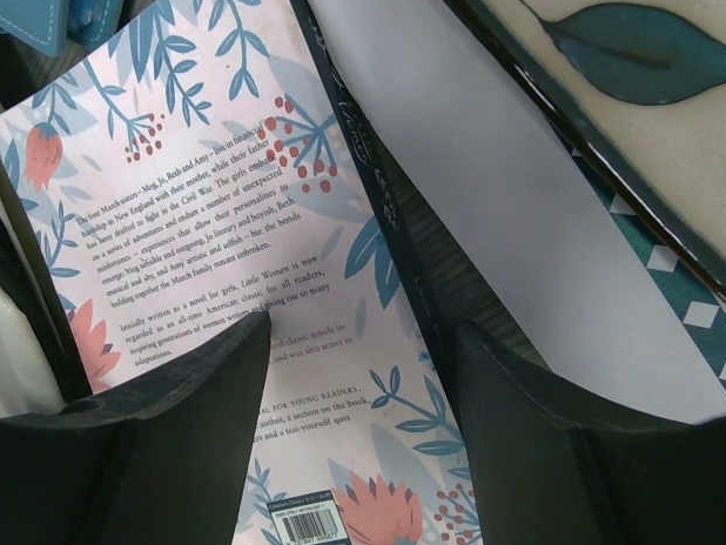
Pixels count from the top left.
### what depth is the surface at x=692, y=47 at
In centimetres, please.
9.3 centimetres or so.

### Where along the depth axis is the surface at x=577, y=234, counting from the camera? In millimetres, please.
123 millimetres from the camera.

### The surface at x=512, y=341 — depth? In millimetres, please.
The surface at x=512, y=341 sits about 141 millimetres away.

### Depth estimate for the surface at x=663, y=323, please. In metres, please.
Around 0.123 metres.

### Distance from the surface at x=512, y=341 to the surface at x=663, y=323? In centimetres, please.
I get 4.0 centimetres.

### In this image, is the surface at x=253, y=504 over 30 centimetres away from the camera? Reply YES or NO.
NO.

